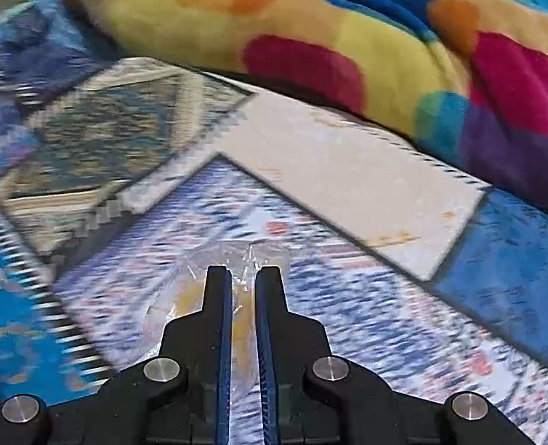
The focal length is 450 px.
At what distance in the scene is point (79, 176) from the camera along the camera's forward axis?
358mm

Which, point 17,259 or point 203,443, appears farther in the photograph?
point 17,259

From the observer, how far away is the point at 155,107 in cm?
41.1

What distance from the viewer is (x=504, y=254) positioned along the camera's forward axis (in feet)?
0.943

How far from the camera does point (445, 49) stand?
15.34 inches

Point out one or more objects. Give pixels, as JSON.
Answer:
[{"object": "clear plastic wrapper", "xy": [241, 265]}]

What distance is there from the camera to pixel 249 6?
0.438 metres

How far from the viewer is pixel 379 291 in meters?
0.280

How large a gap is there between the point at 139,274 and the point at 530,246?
0.278m

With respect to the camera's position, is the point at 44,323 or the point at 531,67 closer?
the point at 44,323

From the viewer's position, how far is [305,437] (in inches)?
2.68

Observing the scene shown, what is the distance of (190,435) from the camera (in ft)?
0.222

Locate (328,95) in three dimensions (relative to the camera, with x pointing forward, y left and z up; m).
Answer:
(0.426, -0.054, 0.123)

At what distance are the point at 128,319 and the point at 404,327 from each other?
6.83 inches

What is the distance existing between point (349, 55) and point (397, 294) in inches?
9.55

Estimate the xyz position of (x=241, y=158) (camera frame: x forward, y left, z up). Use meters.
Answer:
(0.356, 0.026, 0.051)

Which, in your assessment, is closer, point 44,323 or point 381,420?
point 381,420

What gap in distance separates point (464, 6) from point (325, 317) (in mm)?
328
